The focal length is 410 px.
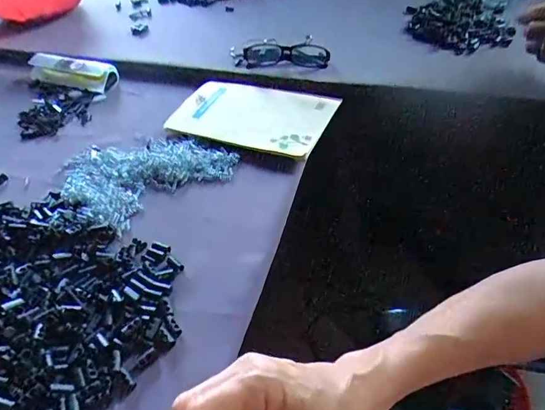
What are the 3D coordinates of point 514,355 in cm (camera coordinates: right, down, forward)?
(18.0, 11.2, 30.4)

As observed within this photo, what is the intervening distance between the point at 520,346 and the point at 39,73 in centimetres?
76.5

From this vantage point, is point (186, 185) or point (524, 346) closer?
point (524, 346)

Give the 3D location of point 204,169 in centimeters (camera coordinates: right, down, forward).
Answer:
(-8.3, -4.3, 49.7)

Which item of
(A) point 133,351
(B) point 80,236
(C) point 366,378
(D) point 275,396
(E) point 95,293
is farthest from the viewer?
(B) point 80,236

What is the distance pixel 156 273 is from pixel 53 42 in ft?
2.435

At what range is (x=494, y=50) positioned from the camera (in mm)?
655

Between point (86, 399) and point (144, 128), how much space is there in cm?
36.1

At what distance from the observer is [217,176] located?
1.611ft

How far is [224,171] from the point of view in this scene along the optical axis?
49.5cm

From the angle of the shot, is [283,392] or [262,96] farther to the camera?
[262,96]

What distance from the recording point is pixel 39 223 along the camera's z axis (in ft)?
1.448

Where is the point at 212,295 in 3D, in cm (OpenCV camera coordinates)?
(-5.5, 8.3, 37.4)

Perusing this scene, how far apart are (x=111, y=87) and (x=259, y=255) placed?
0.426 m

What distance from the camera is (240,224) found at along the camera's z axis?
1.433 ft

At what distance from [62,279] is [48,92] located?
1.327 feet

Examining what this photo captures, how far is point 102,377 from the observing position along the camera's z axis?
1.059ft

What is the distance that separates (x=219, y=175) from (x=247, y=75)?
9.33 inches

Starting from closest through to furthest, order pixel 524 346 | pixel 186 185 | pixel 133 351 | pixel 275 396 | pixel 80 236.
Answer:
pixel 275 396, pixel 524 346, pixel 133 351, pixel 80 236, pixel 186 185

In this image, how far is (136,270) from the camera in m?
0.394

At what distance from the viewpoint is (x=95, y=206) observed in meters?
0.454

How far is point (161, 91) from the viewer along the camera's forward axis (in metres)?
0.616
